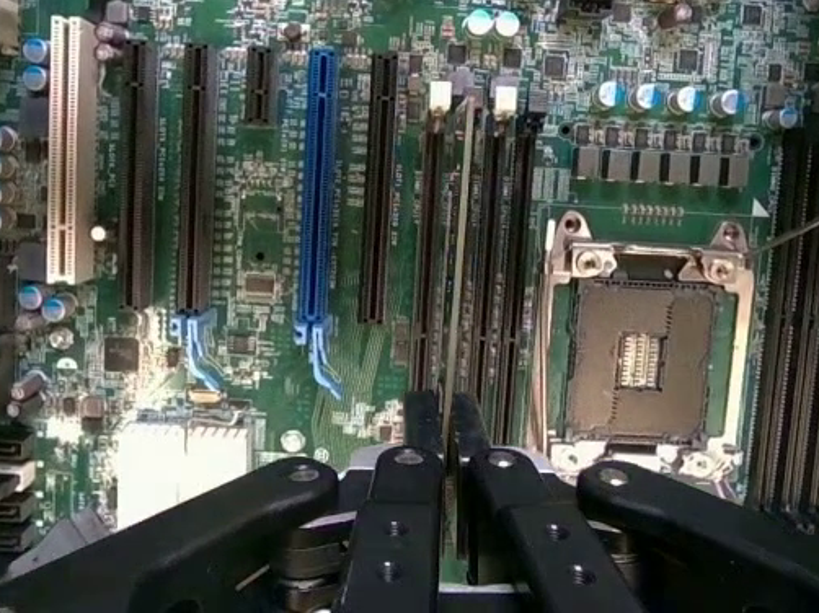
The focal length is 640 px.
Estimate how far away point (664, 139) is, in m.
0.22
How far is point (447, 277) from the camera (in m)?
0.22
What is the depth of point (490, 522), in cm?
9.8
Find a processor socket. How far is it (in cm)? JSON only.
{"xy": [643, 352], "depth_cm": 22.5}
